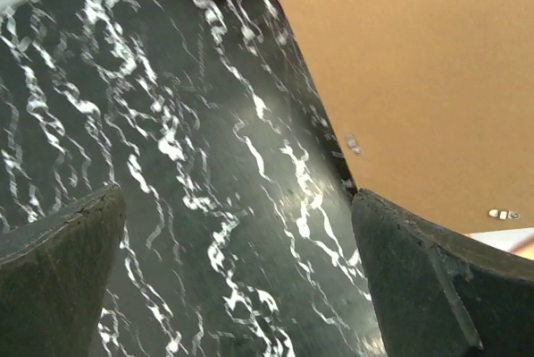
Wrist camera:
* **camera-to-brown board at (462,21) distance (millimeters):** 291
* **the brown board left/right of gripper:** right
